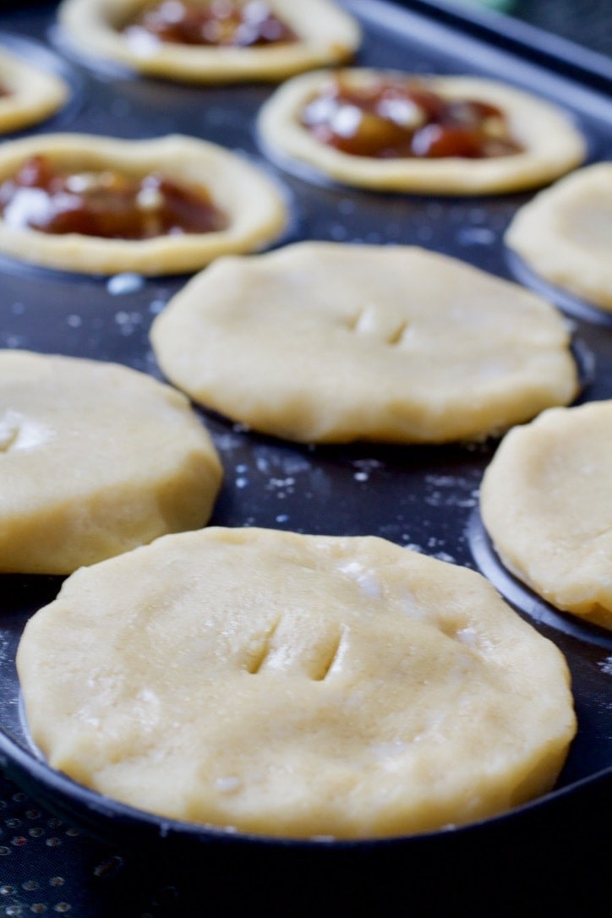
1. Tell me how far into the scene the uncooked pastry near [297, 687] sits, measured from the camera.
around 9.8 in
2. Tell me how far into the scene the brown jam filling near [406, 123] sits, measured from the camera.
around 15.9 in
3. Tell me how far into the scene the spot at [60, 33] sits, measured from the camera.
around 17.5 in
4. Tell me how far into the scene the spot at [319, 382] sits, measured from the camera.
around 12.1 in
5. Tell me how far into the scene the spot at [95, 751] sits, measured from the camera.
around 9.5 in
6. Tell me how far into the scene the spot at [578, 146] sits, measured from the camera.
around 16.0 in
